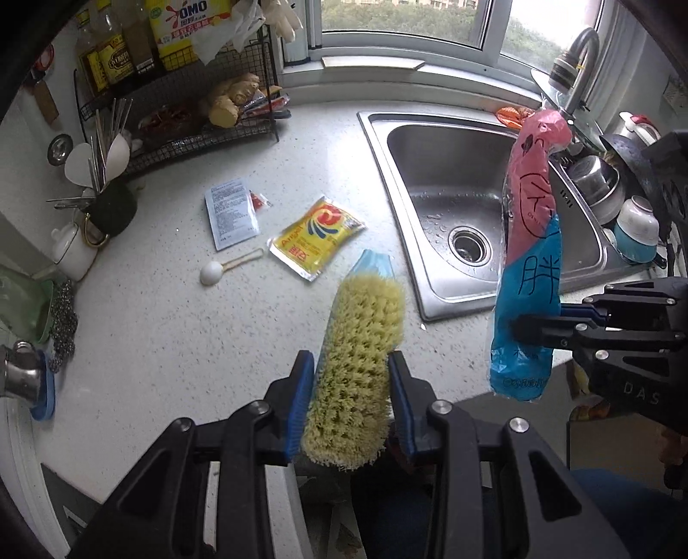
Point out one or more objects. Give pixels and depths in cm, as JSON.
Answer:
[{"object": "white leaflet", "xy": [232, 213], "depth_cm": 28.8}, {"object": "speckled desk", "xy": [172, 344], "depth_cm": 22.0}, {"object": "small white spoon", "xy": [212, 272], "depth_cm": 25.0}, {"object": "yellow sachet", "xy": [316, 237], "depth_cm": 27.2}, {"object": "yellow-bristled brush", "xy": [357, 366], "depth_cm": 11.2}, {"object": "steel sink", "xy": [456, 207], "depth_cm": 53.7}]

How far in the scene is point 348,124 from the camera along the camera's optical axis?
0.377 meters

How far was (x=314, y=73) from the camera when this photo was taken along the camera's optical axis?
0.356 m

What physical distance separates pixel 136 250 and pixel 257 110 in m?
0.268

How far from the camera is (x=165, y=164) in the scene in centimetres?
34.5

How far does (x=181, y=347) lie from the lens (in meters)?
0.219

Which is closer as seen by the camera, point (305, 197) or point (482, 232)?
point (305, 197)

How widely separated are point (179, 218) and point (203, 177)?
0.080m

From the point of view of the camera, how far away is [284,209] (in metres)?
0.293

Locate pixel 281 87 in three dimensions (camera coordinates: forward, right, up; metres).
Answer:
(0.340, -0.114, 0.347)

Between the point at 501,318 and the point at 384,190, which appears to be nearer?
the point at 501,318

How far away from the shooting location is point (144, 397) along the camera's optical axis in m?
0.193

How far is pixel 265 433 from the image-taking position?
0.070 metres

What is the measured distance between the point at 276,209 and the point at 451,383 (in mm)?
266

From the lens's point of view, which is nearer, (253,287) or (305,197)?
(253,287)

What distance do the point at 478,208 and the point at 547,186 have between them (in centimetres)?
49.6

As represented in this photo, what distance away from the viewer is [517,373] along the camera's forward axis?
12.2cm

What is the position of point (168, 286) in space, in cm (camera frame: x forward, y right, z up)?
(24.7, -20.3, 0.3)
